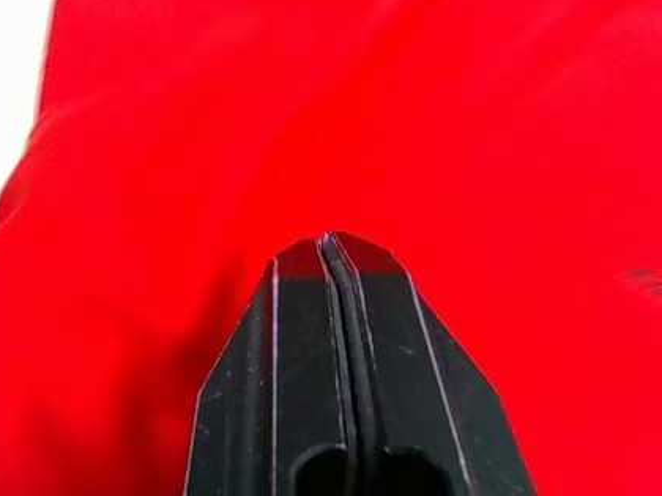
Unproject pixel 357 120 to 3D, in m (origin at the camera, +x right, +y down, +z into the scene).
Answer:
(0.005, -0.027, 0.133)

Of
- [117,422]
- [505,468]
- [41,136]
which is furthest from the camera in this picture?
[41,136]

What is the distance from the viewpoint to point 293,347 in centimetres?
6.4

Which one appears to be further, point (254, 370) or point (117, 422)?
point (117, 422)

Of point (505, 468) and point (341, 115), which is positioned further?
point (341, 115)

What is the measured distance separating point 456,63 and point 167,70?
0.066m

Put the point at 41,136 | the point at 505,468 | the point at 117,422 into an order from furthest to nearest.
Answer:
the point at 41,136 > the point at 117,422 > the point at 505,468

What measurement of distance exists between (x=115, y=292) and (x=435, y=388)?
0.061 metres

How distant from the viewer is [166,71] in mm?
138

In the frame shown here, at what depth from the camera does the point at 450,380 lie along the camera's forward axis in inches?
2.58

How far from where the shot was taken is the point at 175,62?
14.1 centimetres

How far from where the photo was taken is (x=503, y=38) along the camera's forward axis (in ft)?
0.480

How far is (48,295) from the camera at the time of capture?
100 millimetres

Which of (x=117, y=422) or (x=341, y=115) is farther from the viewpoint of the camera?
(x=341, y=115)

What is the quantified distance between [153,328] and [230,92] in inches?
2.27

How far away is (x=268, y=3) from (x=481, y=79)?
0.184 ft

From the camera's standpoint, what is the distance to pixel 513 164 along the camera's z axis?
126 mm

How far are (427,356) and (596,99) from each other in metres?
0.095

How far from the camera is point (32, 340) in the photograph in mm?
95

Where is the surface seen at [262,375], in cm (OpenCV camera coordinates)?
(-0.7, 1.3, 6.2)

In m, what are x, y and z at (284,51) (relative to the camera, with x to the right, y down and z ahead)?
(-0.011, -0.045, 0.141)

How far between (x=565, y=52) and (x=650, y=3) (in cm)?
3.5

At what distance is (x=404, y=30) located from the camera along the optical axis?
14.8 cm
